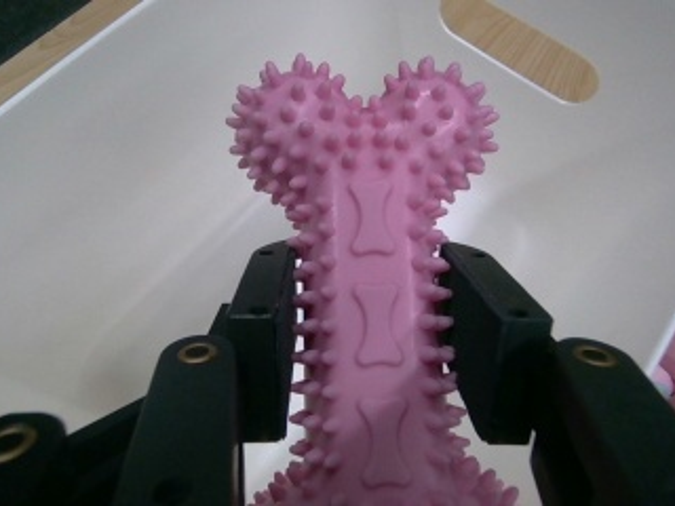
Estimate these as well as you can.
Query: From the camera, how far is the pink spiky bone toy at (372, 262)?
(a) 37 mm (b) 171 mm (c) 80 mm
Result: (c) 80 mm
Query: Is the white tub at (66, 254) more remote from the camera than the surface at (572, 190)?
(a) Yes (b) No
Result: (b) No
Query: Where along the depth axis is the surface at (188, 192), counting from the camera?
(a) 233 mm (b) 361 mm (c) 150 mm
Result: (a) 233 mm
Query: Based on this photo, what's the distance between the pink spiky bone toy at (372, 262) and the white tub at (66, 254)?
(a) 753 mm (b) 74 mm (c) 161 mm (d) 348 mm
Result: (c) 161 mm
